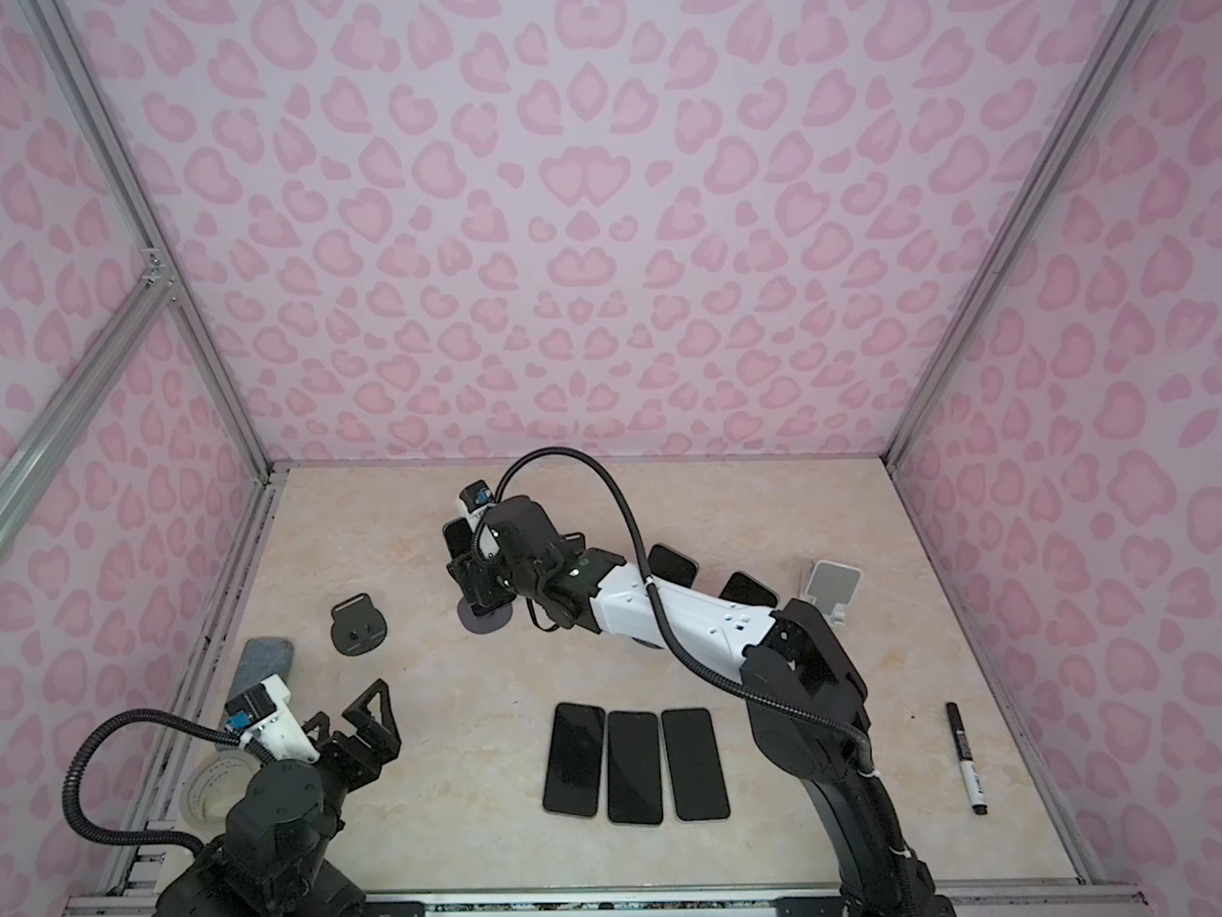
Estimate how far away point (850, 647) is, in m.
0.99
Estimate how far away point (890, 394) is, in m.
1.16
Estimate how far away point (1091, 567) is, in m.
0.85
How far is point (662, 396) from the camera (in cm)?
116.2
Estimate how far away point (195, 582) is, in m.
1.05
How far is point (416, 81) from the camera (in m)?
0.80
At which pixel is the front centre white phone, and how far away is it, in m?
(698, 787), 0.848 m
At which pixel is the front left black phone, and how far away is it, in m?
(636, 733), 0.895 m
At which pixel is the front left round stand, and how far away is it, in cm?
(357, 628), 96.1 cm
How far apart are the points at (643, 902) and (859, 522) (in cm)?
72.2
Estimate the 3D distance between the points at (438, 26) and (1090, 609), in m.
1.07
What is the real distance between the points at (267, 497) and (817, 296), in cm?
98.9
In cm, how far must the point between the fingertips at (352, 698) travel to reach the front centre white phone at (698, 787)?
45.0
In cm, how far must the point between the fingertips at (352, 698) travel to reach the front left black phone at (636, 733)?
38.7
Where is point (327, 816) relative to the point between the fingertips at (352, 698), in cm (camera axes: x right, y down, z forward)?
1.6, 6.9, -13.3
